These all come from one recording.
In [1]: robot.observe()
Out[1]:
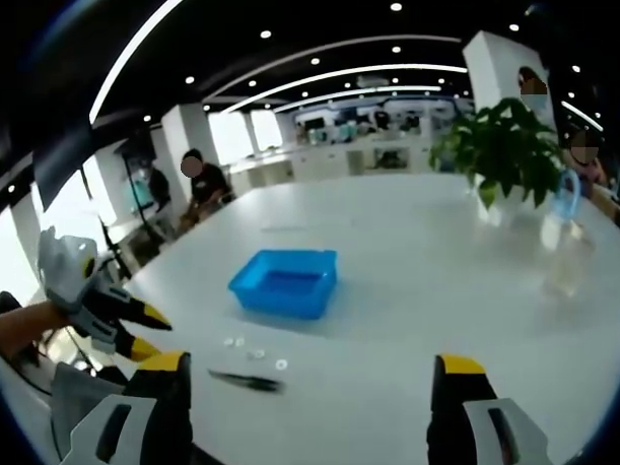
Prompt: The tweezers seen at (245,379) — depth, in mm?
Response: Roughly 229 mm from the viewpoint.

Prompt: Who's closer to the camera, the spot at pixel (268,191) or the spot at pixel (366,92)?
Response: That would be the spot at pixel (268,191).

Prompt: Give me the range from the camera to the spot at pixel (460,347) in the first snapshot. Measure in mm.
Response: Estimated at 198 mm.

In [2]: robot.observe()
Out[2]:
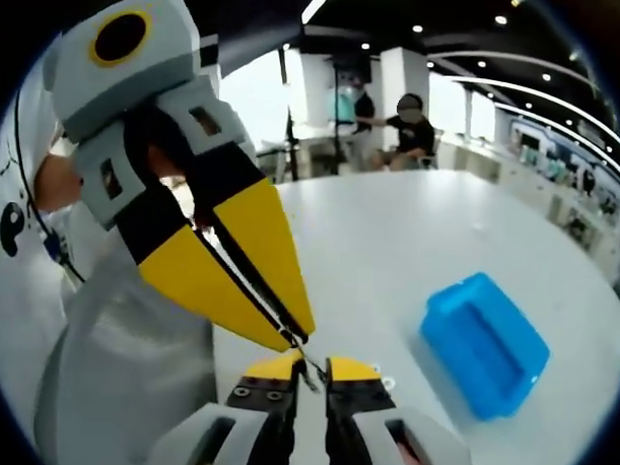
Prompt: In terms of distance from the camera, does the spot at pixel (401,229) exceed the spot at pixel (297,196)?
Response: no

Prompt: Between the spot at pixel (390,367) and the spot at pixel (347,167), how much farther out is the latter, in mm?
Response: The spot at pixel (347,167) is farther by 1941 mm.

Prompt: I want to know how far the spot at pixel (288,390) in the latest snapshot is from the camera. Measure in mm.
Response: I'd estimate 62 mm.

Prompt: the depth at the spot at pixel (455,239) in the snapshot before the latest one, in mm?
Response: It's 413 mm away.

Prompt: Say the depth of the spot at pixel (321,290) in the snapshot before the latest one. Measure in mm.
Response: 295 mm or so.

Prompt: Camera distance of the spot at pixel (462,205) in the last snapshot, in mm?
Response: That's 527 mm.

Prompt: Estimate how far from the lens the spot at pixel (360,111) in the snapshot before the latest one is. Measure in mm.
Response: I'd estimate 4617 mm.

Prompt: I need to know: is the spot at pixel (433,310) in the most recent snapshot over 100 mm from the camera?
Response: yes

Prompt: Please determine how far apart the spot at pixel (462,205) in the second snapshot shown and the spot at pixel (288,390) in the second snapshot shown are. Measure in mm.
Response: It comes to 678 mm.

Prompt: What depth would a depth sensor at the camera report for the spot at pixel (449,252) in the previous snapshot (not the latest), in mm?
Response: It's 379 mm away.

